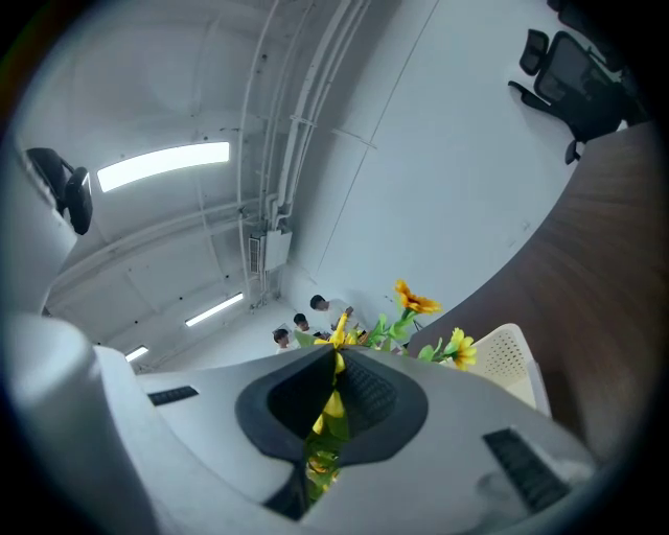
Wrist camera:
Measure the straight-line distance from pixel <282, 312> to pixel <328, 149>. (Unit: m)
3.931
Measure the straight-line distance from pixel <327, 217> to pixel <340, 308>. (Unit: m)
1.413
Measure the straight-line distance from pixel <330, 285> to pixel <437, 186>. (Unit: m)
2.218
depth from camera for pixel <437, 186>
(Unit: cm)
125.4
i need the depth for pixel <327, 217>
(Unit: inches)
89.6
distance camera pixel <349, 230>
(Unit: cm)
212.5
